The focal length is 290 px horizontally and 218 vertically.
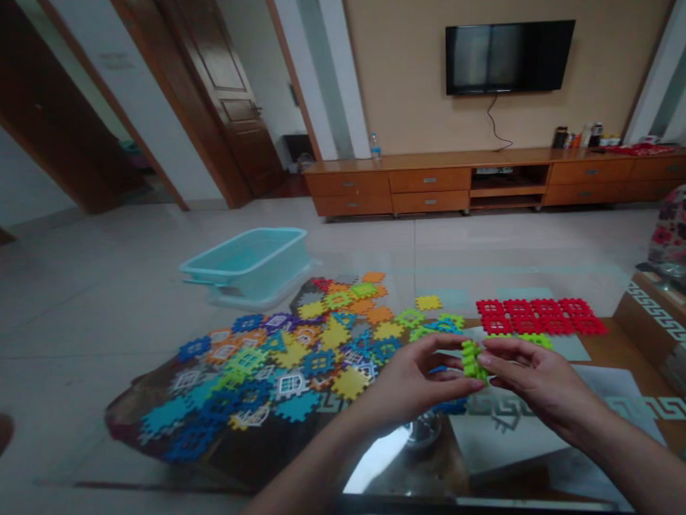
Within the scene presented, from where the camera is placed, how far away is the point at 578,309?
1.598 feet

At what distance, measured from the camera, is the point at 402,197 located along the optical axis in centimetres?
186.6

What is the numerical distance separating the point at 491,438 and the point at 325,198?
1.817 meters

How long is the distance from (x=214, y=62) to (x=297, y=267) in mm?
2641

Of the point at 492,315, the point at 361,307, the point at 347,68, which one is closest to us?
the point at 492,315

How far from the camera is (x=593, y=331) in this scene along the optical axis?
17.47 inches

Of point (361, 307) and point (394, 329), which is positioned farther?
point (361, 307)

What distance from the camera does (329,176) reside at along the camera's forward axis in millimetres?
1901

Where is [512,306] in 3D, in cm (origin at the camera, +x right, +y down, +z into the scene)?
(34.3, 13.6, 54.0)

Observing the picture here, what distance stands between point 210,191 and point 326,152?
125.5 centimetres

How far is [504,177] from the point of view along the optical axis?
6.430 feet

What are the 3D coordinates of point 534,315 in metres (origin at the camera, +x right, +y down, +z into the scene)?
(0.370, 0.153, 0.506)

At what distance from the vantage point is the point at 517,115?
1.626 meters

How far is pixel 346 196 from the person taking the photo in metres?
1.931

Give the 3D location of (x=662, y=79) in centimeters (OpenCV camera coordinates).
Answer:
(186.0, -140.2, 119.6)

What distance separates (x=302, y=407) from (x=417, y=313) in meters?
0.272

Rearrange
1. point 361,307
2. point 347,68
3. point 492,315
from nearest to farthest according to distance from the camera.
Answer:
point 492,315
point 361,307
point 347,68

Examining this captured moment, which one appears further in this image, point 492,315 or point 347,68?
point 347,68

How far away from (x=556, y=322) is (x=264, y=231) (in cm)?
76.9

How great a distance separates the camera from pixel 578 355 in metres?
0.422

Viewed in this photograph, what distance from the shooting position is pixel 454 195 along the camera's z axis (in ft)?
5.789

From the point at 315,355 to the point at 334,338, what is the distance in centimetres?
5.3
